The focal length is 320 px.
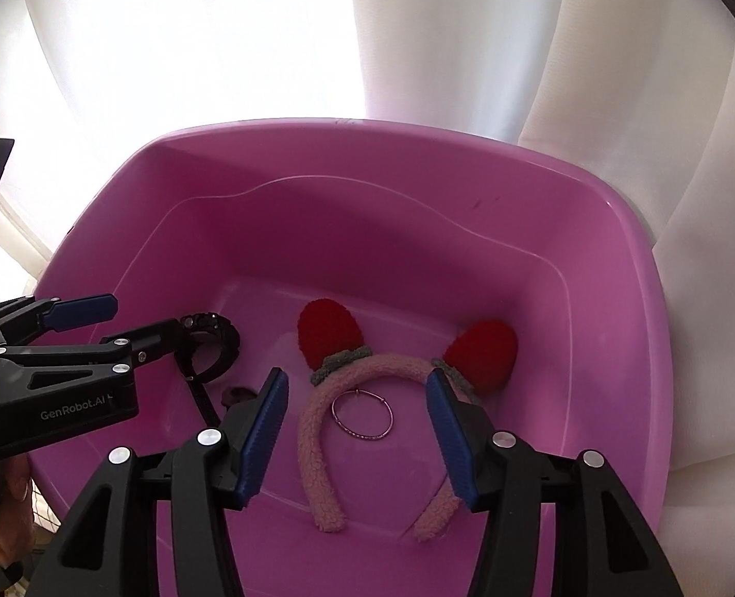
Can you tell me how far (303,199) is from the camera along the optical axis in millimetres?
212

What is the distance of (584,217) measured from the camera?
0.140 meters

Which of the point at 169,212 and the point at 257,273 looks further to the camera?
the point at 257,273

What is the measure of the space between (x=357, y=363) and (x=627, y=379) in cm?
18.8

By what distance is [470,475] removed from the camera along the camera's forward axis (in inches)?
2.70

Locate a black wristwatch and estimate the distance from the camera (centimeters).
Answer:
[216, 337], 25.8 centimeters

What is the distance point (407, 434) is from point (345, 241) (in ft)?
0.527

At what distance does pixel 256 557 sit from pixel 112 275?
0.863 ft

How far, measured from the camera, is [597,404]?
115 mm

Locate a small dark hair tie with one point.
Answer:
(236,395)

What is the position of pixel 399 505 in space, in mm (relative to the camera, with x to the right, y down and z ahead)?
(27, 164, 214)

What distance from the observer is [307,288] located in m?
0.302

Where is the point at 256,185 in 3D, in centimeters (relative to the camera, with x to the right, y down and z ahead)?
(-8.0, -8.3, 21.2)

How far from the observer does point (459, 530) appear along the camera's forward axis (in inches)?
7.50

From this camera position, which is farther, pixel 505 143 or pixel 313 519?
pixel 313 519

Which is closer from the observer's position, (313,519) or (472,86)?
(472,86)

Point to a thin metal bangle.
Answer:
[361,413]

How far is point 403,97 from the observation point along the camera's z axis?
0.574 ft

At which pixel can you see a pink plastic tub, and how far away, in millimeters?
(613, 261), 123 millimeters

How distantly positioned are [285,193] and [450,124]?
0.403 ft

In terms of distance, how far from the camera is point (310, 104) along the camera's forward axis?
21.1 centimetres
